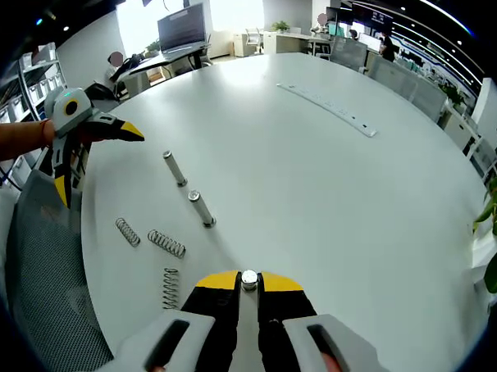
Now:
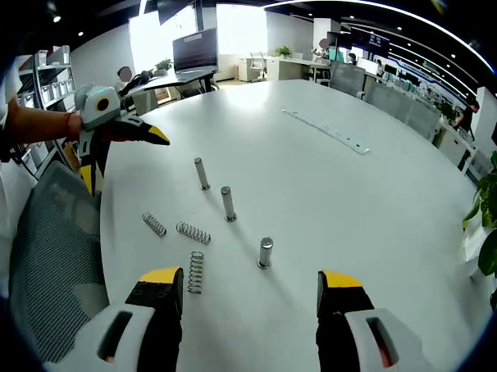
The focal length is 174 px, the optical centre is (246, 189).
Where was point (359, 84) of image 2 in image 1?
[361, 60]
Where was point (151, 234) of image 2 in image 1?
[124, 243]
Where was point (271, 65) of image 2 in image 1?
[267, 40]
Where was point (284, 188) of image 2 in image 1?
[275, 181]
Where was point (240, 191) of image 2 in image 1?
[222, 187]
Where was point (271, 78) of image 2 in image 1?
[268, 52]
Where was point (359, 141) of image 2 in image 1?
[366, 121]
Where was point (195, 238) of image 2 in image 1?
[168, 249]
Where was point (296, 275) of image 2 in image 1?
hidden
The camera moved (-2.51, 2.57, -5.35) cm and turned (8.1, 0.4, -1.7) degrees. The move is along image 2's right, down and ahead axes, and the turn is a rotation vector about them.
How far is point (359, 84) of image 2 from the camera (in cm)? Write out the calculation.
In image 1: (361, 60)
Lens distortion: too large to triangulate
Estimated depth ≈ 165.6 cm
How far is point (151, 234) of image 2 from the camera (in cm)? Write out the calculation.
In image 1: (124, 243)
Lens distortion: too large to triangulate
Estimated depth ≈ 22.9 cm
